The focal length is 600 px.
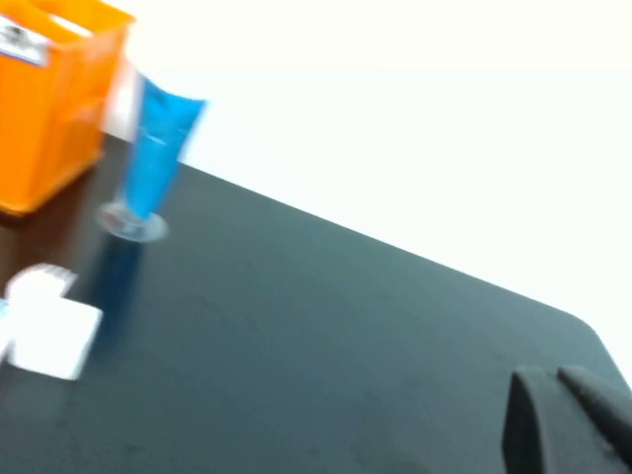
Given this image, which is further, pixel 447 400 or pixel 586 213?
pixel 586 213

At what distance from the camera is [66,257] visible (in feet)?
1.39

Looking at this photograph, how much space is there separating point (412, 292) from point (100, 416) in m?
0.34

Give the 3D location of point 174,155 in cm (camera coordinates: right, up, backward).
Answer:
(-10.2, 6.9, -43.6)

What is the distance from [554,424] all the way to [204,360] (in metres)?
0.33

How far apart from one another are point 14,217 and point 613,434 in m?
0.43

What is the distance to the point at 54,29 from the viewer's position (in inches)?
18.32

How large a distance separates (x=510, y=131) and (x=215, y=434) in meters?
0.42

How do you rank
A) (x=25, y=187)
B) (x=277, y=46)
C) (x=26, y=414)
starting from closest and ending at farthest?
(x=26, y=414)
(x=25, y=187)
(x=277, y=46)

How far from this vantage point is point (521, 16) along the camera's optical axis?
1.764 feet

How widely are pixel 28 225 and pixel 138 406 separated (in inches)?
6.91

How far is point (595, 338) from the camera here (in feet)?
2.26

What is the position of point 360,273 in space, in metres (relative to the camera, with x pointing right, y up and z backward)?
(0.045, -0.022, -0.581)

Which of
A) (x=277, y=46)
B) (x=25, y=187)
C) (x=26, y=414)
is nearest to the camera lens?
(x=26, y=414)

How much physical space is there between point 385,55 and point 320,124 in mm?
90

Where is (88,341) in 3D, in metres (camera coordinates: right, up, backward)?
(-0.138, -0.056, -0.368)

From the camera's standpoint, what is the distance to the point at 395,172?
2.046 ft

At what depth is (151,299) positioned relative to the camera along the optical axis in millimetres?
423

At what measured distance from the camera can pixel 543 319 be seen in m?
0.67

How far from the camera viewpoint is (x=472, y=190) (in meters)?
0.63

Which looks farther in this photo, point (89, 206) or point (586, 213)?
point (586, 213)

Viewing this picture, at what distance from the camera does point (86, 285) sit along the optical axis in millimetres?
408
